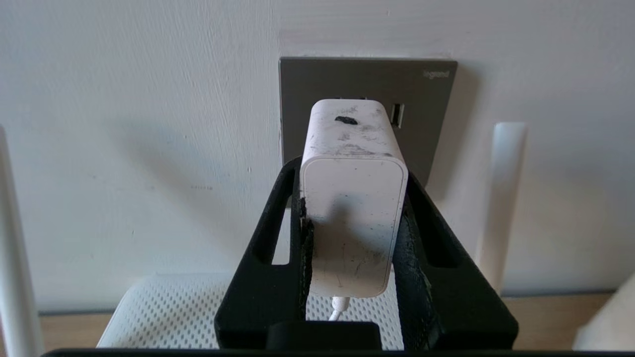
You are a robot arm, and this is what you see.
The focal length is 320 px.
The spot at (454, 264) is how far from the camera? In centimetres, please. Approximately 8.0 cm
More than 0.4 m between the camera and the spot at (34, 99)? No
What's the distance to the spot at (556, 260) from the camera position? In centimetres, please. Approximately 25.4 cm
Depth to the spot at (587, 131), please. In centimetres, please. Approximately 19.6 cm
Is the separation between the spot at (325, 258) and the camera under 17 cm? Yes
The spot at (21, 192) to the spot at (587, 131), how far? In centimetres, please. Approximately 34.5 cm
